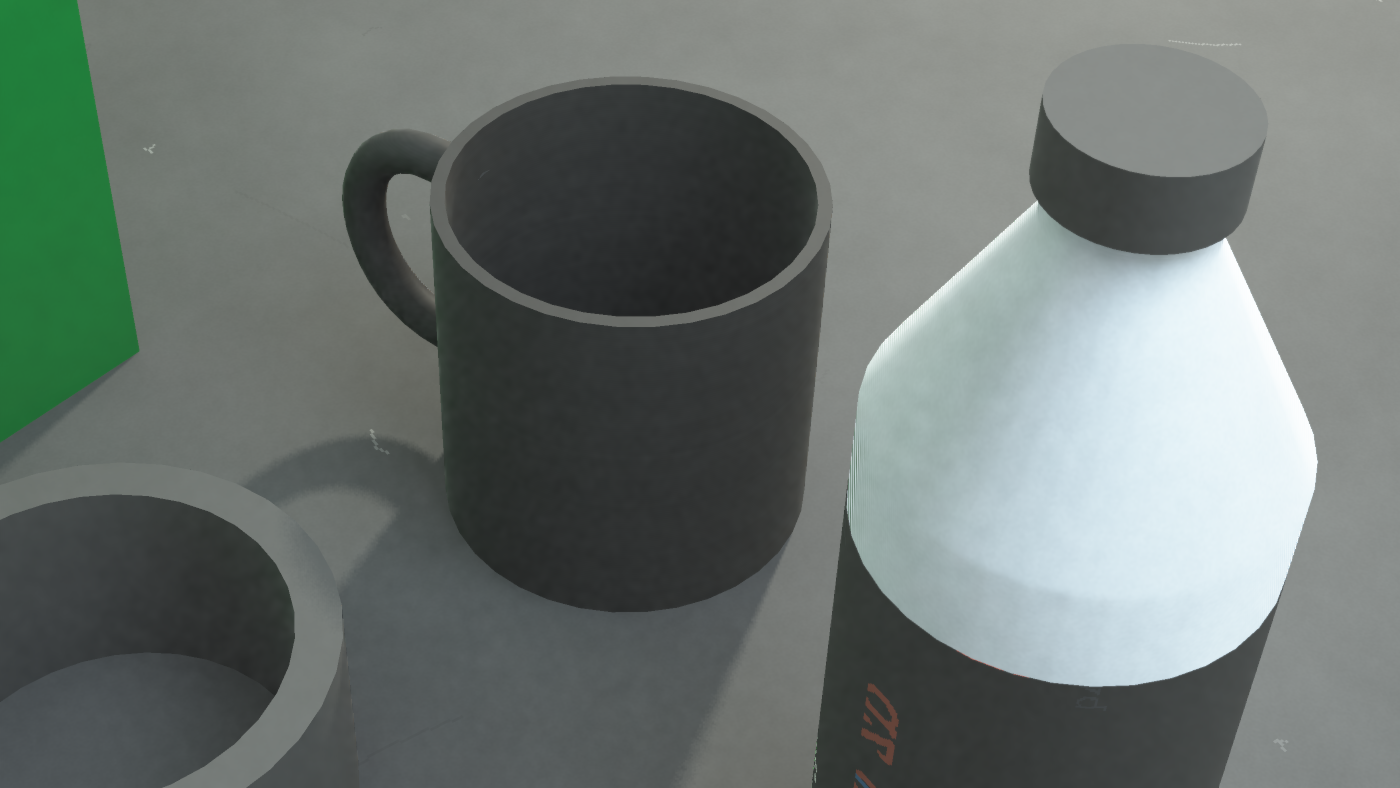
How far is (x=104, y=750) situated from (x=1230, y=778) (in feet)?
0.756

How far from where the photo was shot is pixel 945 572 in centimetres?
32.5

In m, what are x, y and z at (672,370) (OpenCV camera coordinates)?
(-0.005, -0.005, 0.442)

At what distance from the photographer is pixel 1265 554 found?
0.322 meters

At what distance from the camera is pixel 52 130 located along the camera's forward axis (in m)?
0.487

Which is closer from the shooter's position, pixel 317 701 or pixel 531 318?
pixel 317 701

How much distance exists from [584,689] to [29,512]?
0.119 meters

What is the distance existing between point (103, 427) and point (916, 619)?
0.256 metres

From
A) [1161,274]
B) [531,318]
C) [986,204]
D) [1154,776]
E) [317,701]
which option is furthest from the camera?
[986,204]

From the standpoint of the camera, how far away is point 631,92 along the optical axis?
49.2 cm

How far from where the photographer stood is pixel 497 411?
0.461m

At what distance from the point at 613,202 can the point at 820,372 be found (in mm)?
72

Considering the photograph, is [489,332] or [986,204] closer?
[489,332]

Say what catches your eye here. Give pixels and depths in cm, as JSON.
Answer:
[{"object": "mug", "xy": [606, 404], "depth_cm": 44.7}]

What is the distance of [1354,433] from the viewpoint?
54.0 cm

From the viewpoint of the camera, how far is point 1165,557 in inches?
12.40

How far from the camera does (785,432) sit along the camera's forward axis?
47.7cm

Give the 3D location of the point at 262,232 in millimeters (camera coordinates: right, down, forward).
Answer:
(-112, -42, 579)
